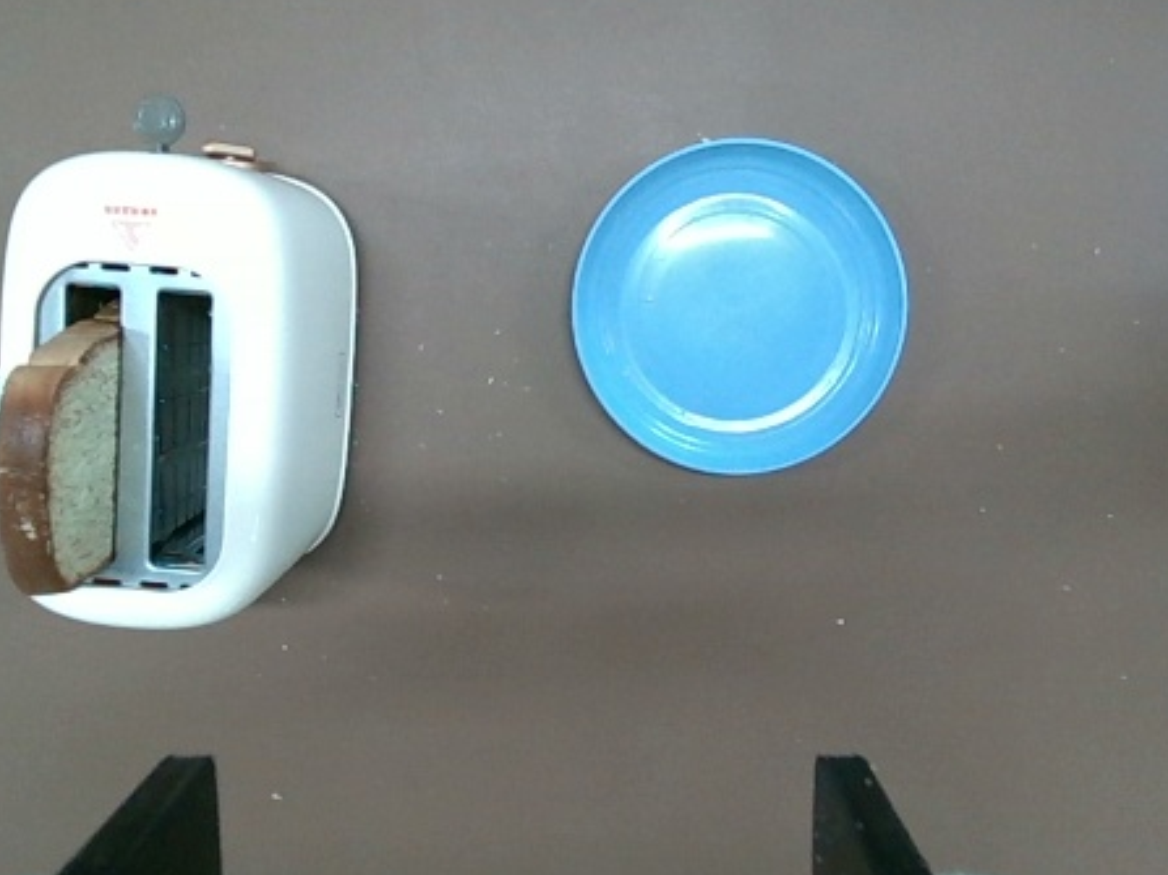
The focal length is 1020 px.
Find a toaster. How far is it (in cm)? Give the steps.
Position in the image: (223, 259)
Opposite edges: (135, 625), (160, 152)
Apparent span = √((160 - 135)² + (625 - 152)²) = 474 px
Real span ≈ 21.8 cm
Distance from the camera = focal length × real span / apparent span = 1020 × 21.8 / 474 = 46.9 cm
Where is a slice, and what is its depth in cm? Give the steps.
Position in the image: (56, 437)
Opposite edges: (57, 335), (57, 591)
Apparent span = 591 - 335 = 256 px
Real span ≈ 10.6 cm
Distance from the camera = focal length × real span / apparent span = 1020 × 10.6 / 256 = 42.2 cm
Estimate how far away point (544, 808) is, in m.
0.656
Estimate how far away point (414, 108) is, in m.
0.603
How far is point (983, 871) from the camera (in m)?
0.668
